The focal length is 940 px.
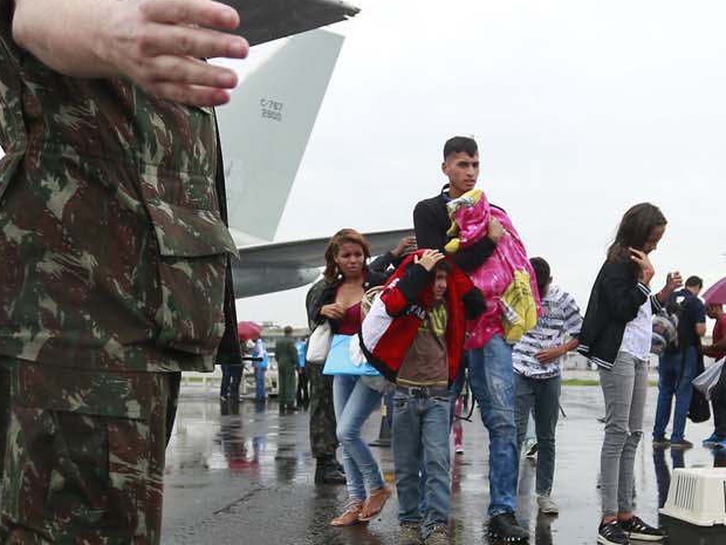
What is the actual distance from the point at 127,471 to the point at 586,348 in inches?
153

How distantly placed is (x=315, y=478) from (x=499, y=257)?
3.27 metres

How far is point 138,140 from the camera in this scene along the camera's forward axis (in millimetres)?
1616

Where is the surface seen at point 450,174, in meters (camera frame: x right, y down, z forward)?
(0.47, -0.51, 5.09)

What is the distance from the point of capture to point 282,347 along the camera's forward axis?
16779 mm

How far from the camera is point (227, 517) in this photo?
5651 mm

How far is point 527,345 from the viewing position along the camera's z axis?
5.98 metres

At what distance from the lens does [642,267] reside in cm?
503

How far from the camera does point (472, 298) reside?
4.76 m

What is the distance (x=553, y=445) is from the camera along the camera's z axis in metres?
5.90

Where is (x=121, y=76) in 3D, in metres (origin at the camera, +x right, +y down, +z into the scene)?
(-0.32, -0.25, 1.27)

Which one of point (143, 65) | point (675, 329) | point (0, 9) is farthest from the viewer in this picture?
point (675, 329)

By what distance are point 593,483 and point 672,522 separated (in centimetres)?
301

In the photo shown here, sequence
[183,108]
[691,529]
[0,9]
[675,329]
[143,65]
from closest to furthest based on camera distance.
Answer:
[143,65] < [0,9] < [183,108] < [691,529] < [675,329]

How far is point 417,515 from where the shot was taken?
4874mm

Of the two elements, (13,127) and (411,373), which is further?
(411,373)

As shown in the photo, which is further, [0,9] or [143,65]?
[0,9]

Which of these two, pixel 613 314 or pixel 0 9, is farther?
pixel 613 314

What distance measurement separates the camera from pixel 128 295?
5.23ft

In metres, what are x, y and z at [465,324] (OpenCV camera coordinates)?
(0.54, 0.28, 4.87)

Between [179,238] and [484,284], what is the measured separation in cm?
336

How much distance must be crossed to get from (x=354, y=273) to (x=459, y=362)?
1409mm

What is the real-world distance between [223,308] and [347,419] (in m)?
3.77
